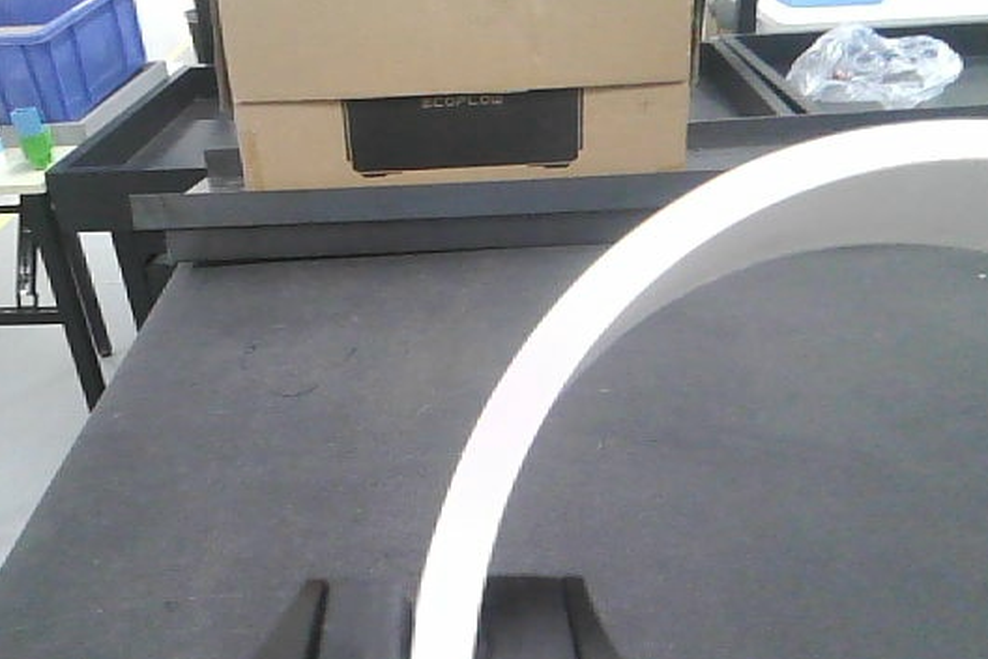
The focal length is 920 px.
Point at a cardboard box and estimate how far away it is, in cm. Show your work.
Location: (375, 75)
Opposite edges: (229, 78), (687, 78)
Apparent size = 687 - 229 = 458 px
Physical size: about 46.8 cm
Distance = focal length * physical size / apparent size = 920 * 46.8 / 458 = 94.0 cm
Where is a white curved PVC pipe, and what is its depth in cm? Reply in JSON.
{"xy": [960, 184], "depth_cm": 12.8}
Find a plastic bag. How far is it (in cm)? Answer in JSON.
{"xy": [852, 66], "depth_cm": 169.4}
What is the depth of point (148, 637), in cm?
55.9
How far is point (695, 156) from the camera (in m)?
1.185
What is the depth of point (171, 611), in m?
0.577
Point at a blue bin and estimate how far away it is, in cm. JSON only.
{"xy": [49, 43], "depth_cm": 151.8}
